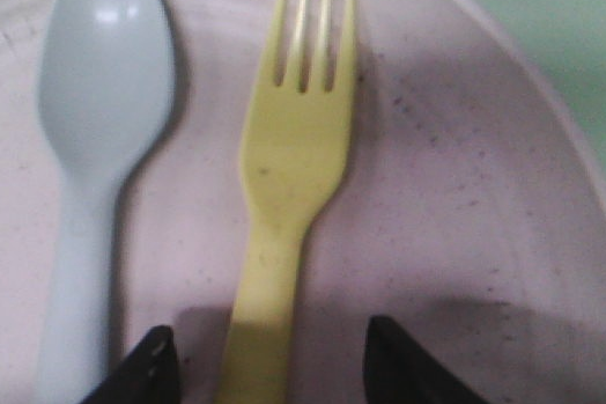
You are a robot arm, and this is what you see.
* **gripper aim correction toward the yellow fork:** right by 0.4 centimetres, up by 4.3 centimetres
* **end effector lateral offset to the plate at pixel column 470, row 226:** right by 4.6 centimetres
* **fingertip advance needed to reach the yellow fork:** 3.5 centimetres
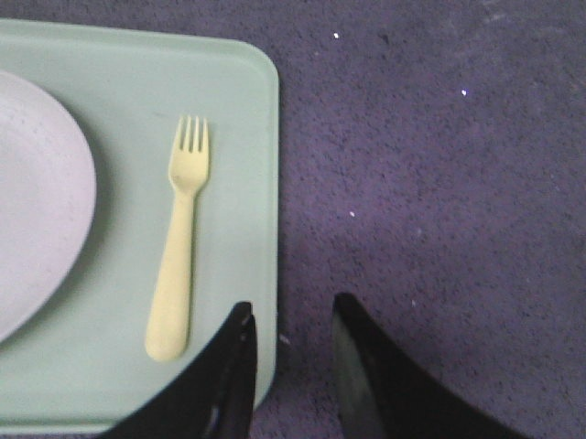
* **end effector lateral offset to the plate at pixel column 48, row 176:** left by 15.7 centimetres
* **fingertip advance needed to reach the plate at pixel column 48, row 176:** 17.6 centimetres
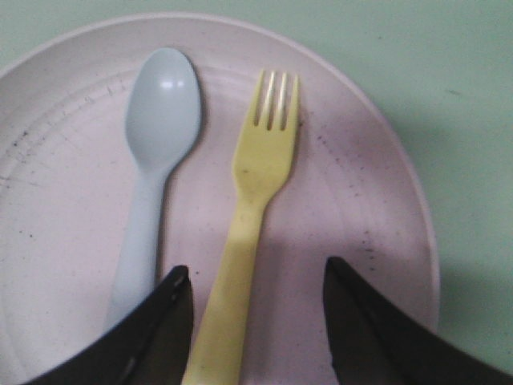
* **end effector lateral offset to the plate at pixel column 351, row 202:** right by 4.0 centimetres
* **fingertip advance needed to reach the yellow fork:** 6.9 centimetres
